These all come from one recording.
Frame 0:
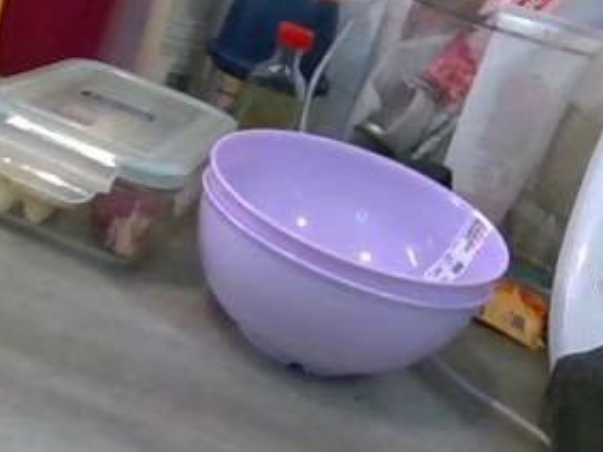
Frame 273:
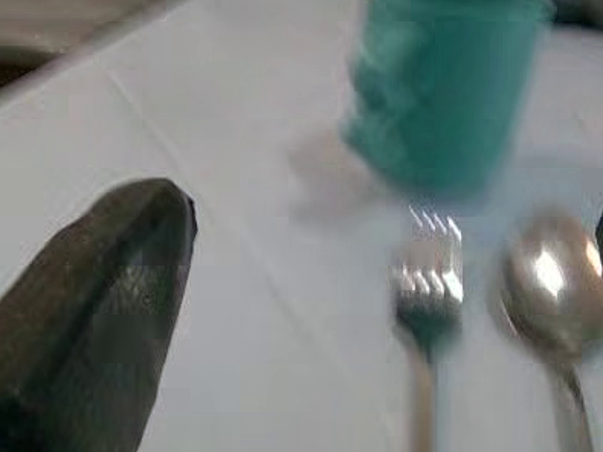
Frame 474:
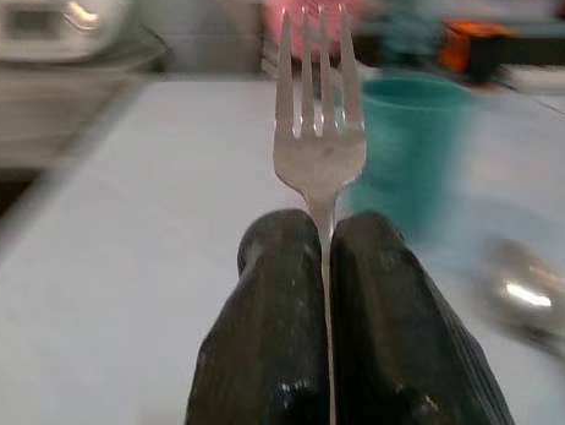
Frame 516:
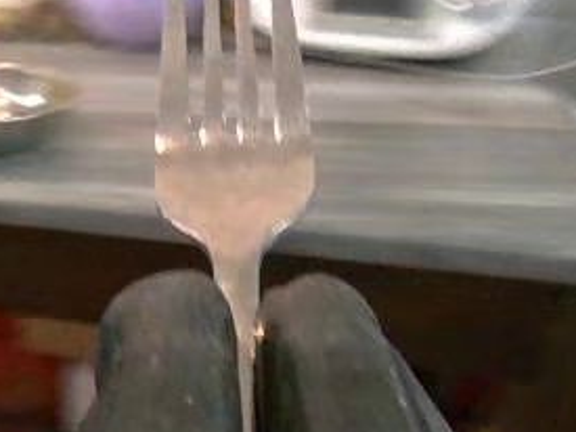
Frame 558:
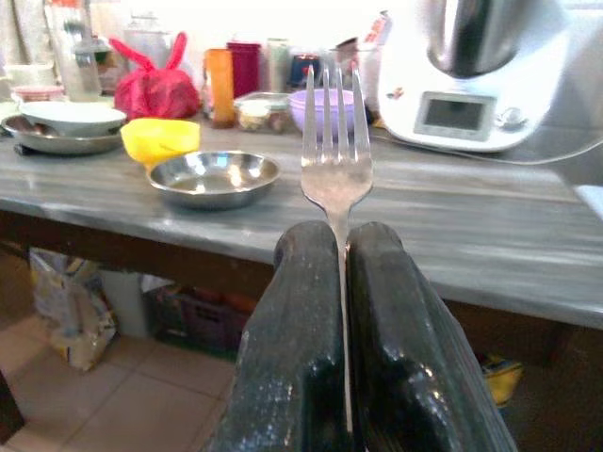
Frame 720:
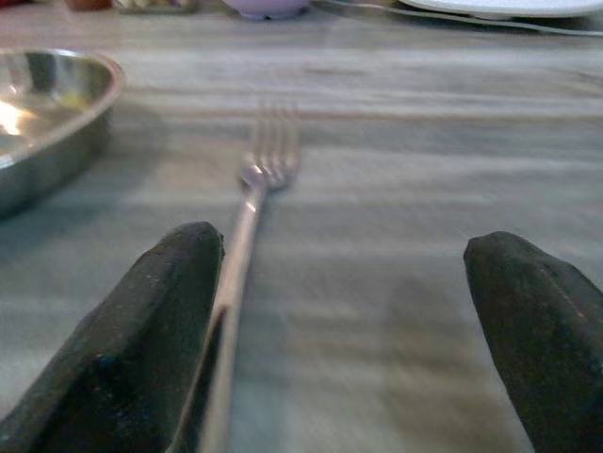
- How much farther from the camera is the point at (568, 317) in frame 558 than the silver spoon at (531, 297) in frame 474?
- 6.3 cm
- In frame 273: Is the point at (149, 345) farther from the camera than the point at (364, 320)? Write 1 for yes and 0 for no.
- 0
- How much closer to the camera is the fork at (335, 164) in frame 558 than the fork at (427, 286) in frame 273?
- 9.0 cm
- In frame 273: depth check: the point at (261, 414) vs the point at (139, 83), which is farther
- the point at (139, 83)
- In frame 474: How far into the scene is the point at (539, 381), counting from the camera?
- about 20.2 cm
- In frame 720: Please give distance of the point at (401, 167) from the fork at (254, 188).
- about 6.3 cm
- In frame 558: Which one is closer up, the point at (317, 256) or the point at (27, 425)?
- the point at (317, 256)
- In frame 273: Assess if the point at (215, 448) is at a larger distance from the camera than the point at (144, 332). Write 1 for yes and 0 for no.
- 1
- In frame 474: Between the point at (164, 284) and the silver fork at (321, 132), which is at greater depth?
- the point at (164, 284)
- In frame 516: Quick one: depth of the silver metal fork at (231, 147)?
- about 13.0 cm
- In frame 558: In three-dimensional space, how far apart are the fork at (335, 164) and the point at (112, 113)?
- about 65.1 cm
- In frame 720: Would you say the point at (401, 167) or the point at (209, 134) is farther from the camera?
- the point at (209, 134)
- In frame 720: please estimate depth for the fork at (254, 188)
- about 15.2 cm
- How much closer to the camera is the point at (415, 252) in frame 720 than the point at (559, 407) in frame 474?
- 6.7 cm
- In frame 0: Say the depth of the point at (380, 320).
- about 34.7 cm
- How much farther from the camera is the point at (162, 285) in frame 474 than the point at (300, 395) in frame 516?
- 18.4 cm
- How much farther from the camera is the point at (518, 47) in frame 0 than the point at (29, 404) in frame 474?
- 35.8 cm
